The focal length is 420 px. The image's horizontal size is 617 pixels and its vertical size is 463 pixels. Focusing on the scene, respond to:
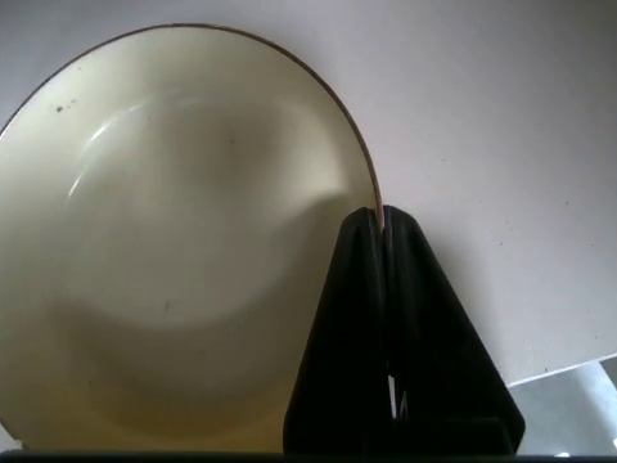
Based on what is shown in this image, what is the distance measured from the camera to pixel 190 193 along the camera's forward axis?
17.8cm

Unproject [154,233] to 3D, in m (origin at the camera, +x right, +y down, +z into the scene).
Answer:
(-0.062, 0.001, 0.180)

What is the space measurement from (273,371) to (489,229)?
0.093m

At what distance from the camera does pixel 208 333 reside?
0.168 meters

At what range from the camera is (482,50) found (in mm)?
162

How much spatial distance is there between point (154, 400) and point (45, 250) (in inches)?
2.90

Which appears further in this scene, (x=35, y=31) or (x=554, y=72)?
(x=35, y=31)

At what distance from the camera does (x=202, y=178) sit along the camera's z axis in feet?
0.581

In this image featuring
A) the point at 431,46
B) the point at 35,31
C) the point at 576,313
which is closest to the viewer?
the point at 576,313

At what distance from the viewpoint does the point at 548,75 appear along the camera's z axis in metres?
0.153

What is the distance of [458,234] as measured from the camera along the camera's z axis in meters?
0.146

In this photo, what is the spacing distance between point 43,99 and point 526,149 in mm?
180

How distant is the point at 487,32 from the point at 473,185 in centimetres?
6.5

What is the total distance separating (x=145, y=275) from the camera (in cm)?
17.7

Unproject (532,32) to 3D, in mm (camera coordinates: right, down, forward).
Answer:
(87, -77, 158)

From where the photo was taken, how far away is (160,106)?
177mm

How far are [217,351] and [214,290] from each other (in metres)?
0.024

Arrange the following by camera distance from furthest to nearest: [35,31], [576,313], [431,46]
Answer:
[35,31] > [431,46] > [576,313]

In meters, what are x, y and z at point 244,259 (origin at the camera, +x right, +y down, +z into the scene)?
(-0.024, 0.011, 0.171)

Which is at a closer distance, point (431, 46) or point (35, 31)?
point (431, 46)

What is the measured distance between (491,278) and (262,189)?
0.091 metres

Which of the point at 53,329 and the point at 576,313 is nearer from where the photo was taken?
the point at 576,313

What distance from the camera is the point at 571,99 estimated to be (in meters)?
0.150
